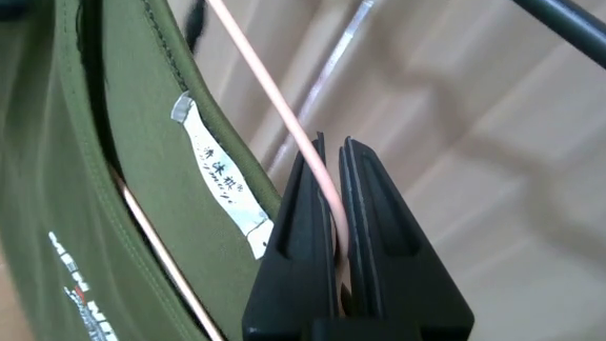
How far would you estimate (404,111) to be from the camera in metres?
0.605

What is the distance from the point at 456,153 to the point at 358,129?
18.7cm

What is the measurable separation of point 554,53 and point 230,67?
2.138 ft

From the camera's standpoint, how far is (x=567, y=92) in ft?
1.513

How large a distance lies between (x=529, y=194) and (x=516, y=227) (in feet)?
0.238

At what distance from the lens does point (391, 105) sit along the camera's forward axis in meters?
0.614

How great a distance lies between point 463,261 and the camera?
0.686m

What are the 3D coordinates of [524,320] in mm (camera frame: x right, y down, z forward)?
(434, 294, 656)

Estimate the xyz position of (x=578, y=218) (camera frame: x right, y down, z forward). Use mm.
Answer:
(430, 75, 518)

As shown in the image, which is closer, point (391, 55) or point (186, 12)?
point (391, 55)

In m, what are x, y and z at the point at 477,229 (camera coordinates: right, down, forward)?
(0.329, 0.112, 0.636)

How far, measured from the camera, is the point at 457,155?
0.592 meters

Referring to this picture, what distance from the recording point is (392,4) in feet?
1.696

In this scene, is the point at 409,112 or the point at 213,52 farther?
the point at 213,52

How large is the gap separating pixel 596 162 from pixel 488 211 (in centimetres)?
17.8

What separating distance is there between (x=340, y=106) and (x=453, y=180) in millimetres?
252

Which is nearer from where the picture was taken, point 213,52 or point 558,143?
point 558,143

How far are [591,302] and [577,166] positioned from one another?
25.2 cm

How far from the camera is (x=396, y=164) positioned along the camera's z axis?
2.191 feet

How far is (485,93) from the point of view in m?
0.518

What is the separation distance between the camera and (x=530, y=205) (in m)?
0.556
